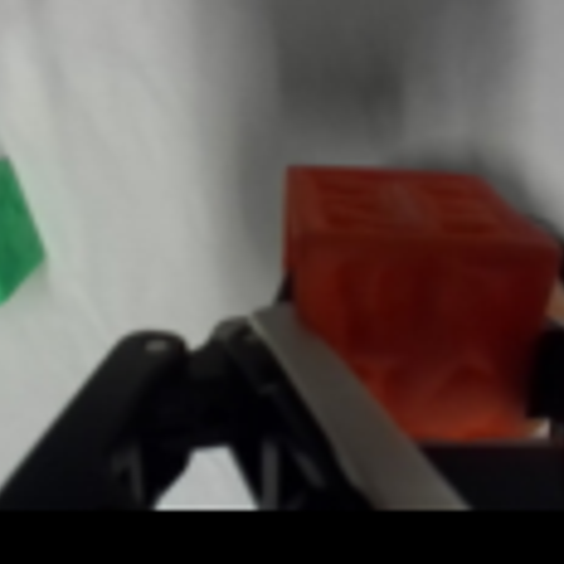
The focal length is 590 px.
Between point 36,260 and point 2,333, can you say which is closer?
point 36,260

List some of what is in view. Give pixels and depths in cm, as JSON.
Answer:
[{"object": "red cube", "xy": [410, 299], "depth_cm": 11.5}, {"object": "white table", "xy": [138, 51], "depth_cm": 25.5}]

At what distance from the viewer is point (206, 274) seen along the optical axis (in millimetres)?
303

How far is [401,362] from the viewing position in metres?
0.120

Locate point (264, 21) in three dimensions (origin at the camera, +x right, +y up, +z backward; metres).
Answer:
(-0.008, 0.116, -0.251)

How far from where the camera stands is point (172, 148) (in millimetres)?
275

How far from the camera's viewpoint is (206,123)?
0.270m

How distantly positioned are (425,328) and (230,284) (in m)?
0.196

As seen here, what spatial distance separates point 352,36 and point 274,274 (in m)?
0.123

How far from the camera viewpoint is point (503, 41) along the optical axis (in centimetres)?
25.6

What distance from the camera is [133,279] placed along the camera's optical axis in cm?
30.4

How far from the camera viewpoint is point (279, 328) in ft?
0.363

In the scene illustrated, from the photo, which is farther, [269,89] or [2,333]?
[2,333]

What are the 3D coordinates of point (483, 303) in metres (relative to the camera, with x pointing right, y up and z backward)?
(0.039, -0.004, -0.117)

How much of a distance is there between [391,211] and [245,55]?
0.539 ft

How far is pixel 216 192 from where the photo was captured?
0.933 feet

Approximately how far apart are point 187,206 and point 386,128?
0.340ft

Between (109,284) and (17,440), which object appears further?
(17,440)
